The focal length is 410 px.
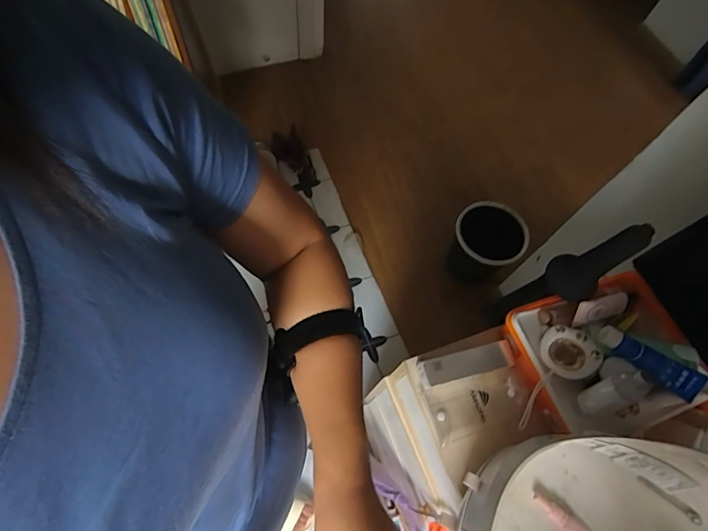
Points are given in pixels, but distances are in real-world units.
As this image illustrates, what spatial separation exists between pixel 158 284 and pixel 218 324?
4.2 centimetres

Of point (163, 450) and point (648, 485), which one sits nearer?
point (163, 450)

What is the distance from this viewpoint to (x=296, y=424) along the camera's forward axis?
432 millimetres

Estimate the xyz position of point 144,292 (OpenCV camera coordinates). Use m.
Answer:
(-0.101, 0.013, 0.195)

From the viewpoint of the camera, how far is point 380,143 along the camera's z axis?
1.877 m

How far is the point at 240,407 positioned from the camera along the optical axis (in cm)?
24.9

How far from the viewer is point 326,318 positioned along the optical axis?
1.160ft

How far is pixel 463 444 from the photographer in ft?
2.104

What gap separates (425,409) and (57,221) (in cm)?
59.6

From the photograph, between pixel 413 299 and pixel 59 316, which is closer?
pixel 59 316

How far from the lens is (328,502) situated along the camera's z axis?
0.285 meters

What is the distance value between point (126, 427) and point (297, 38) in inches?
83.22

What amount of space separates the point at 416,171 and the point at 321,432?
163.7cm

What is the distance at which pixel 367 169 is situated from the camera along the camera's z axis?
1828 mm

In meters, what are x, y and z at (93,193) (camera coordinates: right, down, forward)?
(-0.117, -0.033, 0.180)

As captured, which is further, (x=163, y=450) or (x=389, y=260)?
(x=389, y=260)

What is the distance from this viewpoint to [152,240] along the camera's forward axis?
0.204 m

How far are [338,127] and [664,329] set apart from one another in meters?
1.561

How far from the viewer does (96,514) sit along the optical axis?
7.00 inches

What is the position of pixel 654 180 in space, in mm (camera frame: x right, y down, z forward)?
(637, -182, 907)

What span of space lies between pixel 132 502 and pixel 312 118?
1.918 m

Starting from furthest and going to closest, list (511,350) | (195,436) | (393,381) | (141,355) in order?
(393,381), (511,350), (195,436), (141,355)

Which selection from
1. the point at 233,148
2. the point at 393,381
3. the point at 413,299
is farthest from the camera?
the point at 413,299
